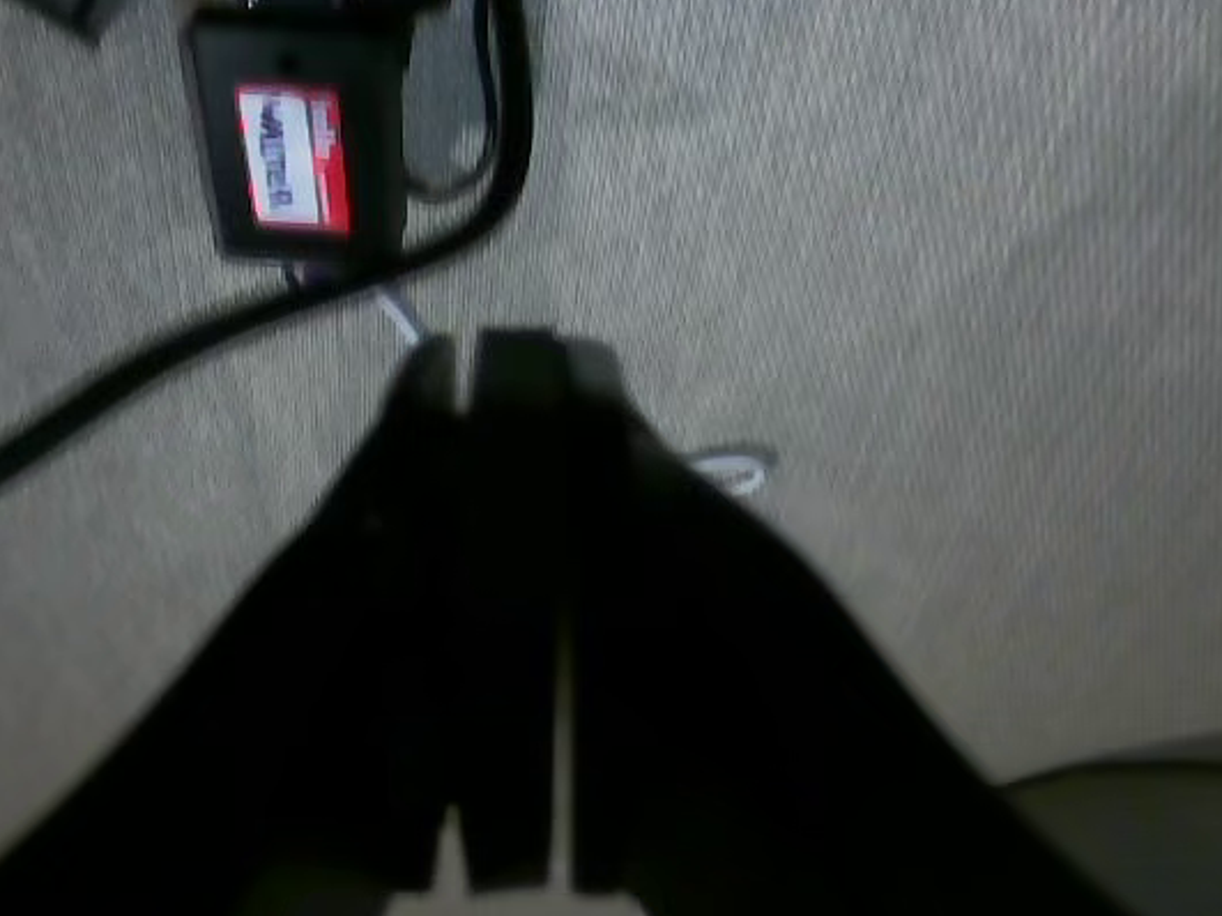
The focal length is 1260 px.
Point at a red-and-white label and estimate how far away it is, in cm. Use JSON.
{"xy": [288, 113], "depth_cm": 56.8}
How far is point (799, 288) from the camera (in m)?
0.703
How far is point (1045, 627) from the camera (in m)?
0.905
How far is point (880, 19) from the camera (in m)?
0.595
